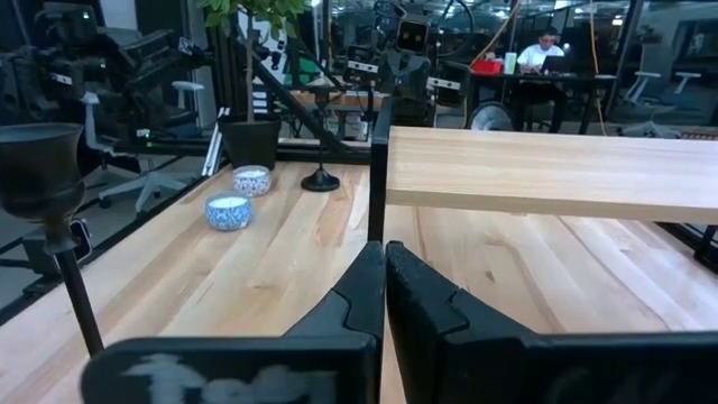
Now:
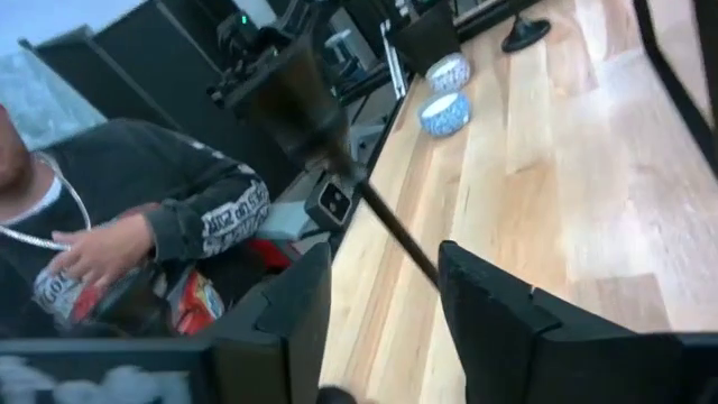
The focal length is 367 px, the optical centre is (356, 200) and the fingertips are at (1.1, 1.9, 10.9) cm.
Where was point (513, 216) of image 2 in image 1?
[230, 323]
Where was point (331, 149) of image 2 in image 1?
[51, 218]
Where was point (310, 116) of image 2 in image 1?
[45, 186]
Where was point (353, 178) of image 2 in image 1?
[63, 247]
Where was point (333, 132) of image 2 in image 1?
[59, 206]
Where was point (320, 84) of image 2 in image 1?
[74, 166]
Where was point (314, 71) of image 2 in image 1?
[73, 154]
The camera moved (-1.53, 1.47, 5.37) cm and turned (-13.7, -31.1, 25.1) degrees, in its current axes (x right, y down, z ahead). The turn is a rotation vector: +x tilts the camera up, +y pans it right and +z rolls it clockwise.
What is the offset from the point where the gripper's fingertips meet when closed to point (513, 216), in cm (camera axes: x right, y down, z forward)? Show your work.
In image 1: (230, 323)
Lens distortion: small
Corrected for the turn = (230, 323) rotated by (13.7, 31.1, -25.1) degrees = (473, 228)
Disparity in x = 473 - 513 = -40 px
Pixels from centre = 473 - 356 = 117 px
Depth = (focal length * move right - pixels from centre * move ahead) / disparity = (367 * (-1.53) - 117 * 5.37) / (-40) = (-561.51 - 628.29) / (-40) = -1189.8 / (-40) = 29.7 cm
Right of the camera = (x - centre x) * depth / focal length = (513 - 356) * 29.7 / 367 = 12.7 cm
Down from the camera = (y - centre y) * depth / focal length = (216 - 200) * 29.7 / 367 = 1.3 cm
From the fingertips = (right, down, depth) - fingertips = (12.7, 1.3, 29.7) - (1.1, 1.9, 10.9) = (11.6, -0.6, 18.8) cm
Would the fingertips close on that exact spot? no
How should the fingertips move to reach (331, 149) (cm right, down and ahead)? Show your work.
In image 1: (51, 218)
Lens distortion: small
Corrected for the turn = (51, 218) rotated by (13.7, 31.1, -25.1) degrees = (308, 198)
Disparity in y = 198 - 149 = 49 px
Pixels from centre = 198 - 200 = -2 px
Depth = (focal length * move down - pixels from centre * move ahead) / disparity = (367 * 1.47 - (-2) * 5.37) / 49 = (539.49 - (-10.74)) / 49 = 550.23 / 49 = 11.2 cm
Right of the camera = (x - centre x) * depth / focal length = (331 - 356) * 11.2 / 367 = -0.8 cm
Down from the camera = (y - centre y) * depth / focal length = (149 - 200) * 11.2 / 367 = -1.6 cm
From the fingertips = (right, down, depth) - fingertips = (-0.8, -1.6, 11.2) - (1.1, 1.9, 10.9) = (-1.9, -3.5, 0.3) cm
Would the fingertips close on that exact spot? no
